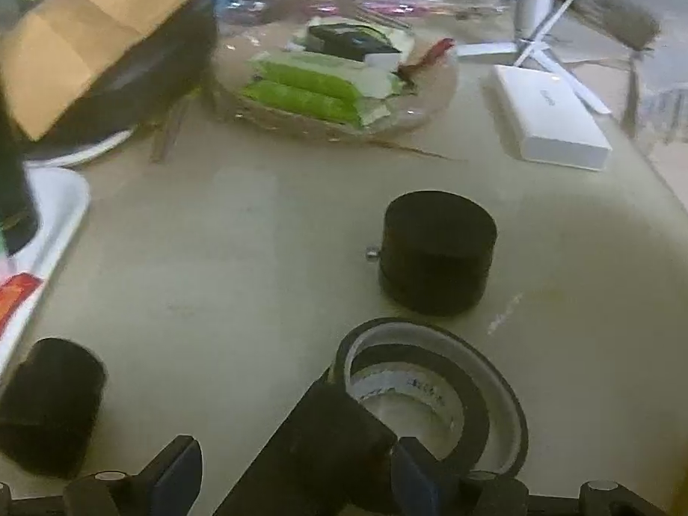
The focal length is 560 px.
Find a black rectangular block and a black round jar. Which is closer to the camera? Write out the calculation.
Black rectangular block: at (303, 482), depth ≈ 17.7 cm
Black round jar: at (439, 252), depth ≈ 25.0 cm
Depths: 17.7 < 25.0
Answer: black rectangular block
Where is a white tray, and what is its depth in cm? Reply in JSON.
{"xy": [63, 213], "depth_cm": 32.6}
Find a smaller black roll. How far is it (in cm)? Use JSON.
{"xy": [48, 404], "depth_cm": 19.7}
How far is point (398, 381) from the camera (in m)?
0.238
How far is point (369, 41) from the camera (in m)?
0.438
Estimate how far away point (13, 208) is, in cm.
30.2
